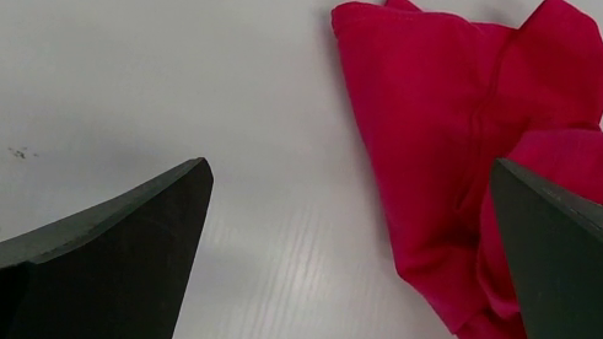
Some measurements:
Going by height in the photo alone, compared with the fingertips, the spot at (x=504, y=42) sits higher.
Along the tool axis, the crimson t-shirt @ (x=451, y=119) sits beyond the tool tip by 86 mm.
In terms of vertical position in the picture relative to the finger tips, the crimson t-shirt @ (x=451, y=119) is further up.
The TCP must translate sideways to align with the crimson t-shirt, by 56 mm to the right.
